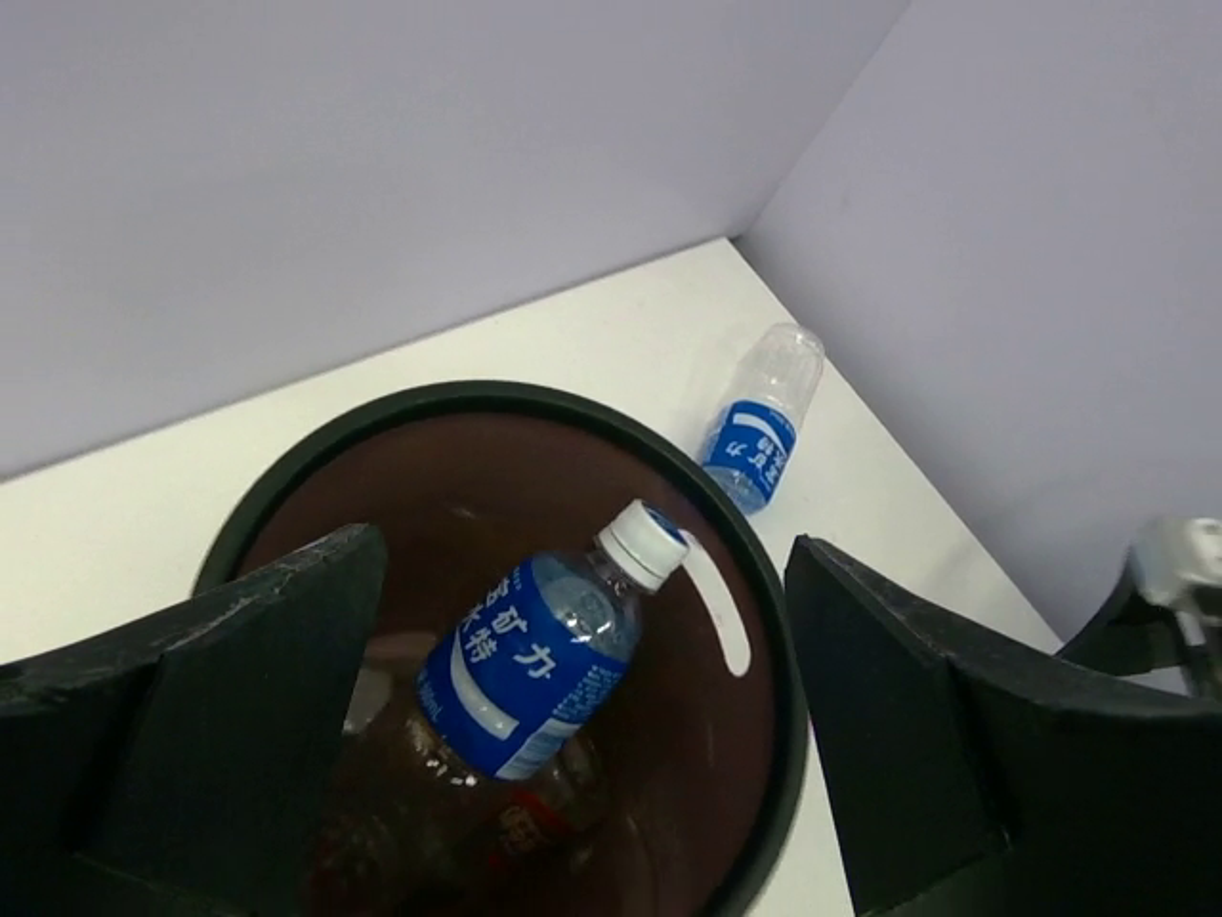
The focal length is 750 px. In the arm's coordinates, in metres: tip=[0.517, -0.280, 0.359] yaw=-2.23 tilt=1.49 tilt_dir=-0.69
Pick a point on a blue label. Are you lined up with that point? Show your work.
Blue label: pixel (510, 682)
Going straight down, the gripper lands at: (425, 754)
Offset right in the picture ~ 0.022 m
Offset up in the picture ~ 0.018 m
Picture right, in the arm's axes = (cos(yaw), sin(yaw)) = (cos(-2.23), sin(-2.23)) = (-0.612, -0.790)
Picture up, in the arm's axes = (-sin(yaw), cos(yaw)) = (0.790, -0.612)
Move = offset right * picture right + offset up * picture up = 0.022 * (-0.612, -0.790) + 0.018 * (0.790, -0.612) = (0.001, -0.028) m
New position = tip + move = (0.517, -0.280) + (0.001, -0.028) = (0.518, -0.308) m
Distance to move = sqrt(0.001**2 + (-0.028)**2) = 0.028 m
Lined up (within 0.02 m)? 0.028 >= 0.02, so no
